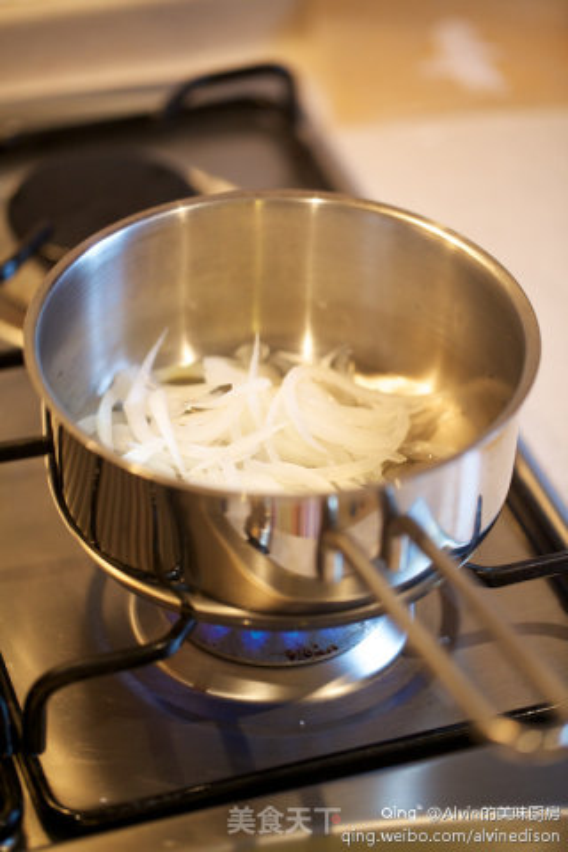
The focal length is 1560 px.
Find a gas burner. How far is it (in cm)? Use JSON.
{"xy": [276, 657], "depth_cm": 60.0}
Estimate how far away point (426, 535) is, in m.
0.523
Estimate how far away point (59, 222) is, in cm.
79.0
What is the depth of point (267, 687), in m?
0.594
